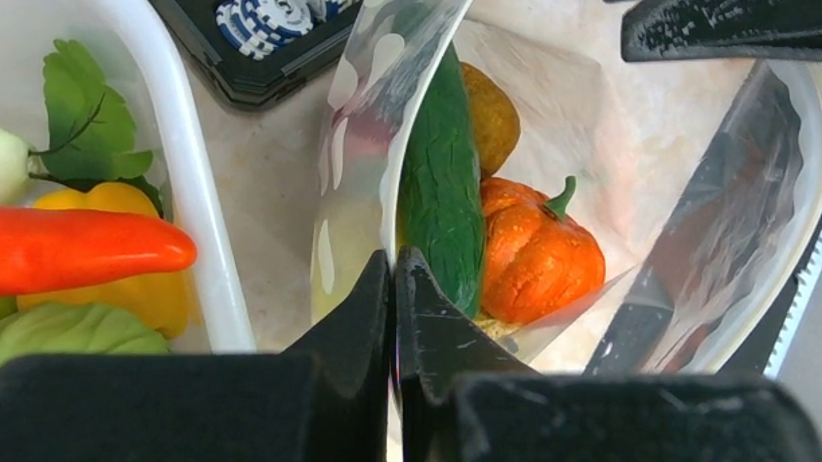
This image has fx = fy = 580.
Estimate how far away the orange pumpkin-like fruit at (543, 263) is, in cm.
27.3
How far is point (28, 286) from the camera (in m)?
0.18
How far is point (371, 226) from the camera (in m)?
0.15
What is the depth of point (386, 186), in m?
0.15
